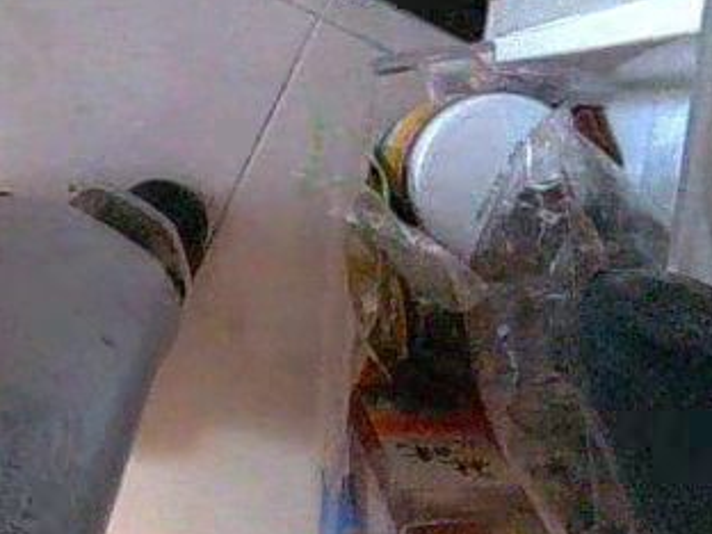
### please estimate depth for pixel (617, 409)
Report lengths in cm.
Roughly 9.9 centimetres.

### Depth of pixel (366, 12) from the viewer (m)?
Approximately 0.639 metres.

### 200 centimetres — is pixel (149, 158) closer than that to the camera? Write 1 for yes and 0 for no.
1

